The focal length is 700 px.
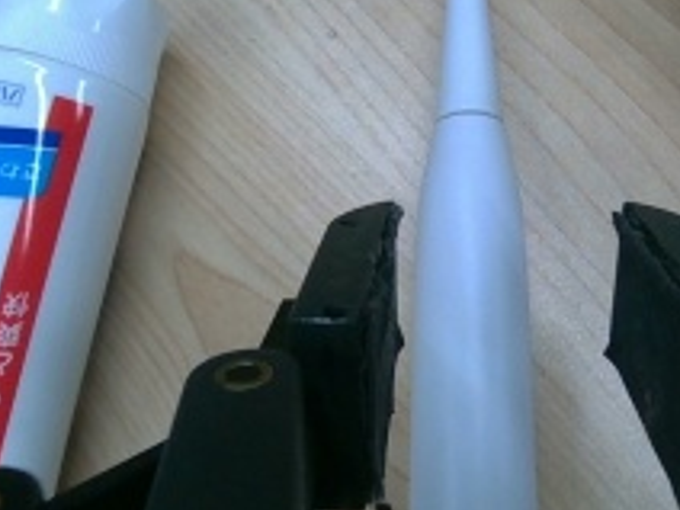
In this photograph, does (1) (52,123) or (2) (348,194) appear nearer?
(1) (52,123)

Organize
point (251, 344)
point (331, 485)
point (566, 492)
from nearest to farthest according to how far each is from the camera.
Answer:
point (331, 485)
point (566, 492)
point (251, 344)

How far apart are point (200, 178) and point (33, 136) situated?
0.040 metres

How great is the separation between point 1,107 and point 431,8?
0.101 metres

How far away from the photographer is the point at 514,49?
17.1 cm

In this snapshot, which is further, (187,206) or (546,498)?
(187,206)

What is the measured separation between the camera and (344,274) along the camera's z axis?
82 millimetres

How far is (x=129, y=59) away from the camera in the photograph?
159 millimetres

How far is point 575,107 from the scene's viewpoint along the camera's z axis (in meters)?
0.164

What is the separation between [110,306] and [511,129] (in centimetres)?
10.4

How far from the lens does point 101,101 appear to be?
0.507ft

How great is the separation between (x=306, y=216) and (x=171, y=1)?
73 millimetres

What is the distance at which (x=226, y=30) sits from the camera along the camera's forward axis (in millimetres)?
187

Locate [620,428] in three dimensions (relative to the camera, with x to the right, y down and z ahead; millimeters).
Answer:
(60, 37, 145)

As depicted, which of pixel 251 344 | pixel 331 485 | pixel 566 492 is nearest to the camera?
pixel 331 485

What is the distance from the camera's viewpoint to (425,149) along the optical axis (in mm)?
169

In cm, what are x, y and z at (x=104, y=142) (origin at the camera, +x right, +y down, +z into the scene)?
(-4.9, -2.4, 15.6)

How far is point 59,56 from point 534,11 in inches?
4.38

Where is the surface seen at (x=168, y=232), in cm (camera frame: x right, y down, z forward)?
(-4.0, -0.6, 17.6)

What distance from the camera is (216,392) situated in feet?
0.228

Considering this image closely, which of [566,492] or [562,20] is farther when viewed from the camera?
[562,20]

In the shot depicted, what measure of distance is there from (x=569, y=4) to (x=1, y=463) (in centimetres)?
16.4

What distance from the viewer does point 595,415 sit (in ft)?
0.480
